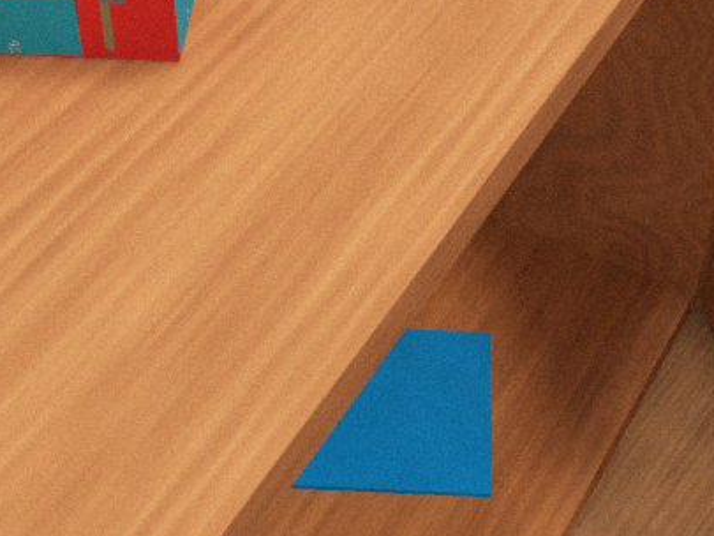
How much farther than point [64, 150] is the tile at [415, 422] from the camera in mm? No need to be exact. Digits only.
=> 284
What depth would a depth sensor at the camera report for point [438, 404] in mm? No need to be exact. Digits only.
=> 640
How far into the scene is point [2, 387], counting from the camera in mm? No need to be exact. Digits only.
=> 301
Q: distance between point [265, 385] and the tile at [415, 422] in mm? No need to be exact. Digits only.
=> 337
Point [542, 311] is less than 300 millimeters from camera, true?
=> no
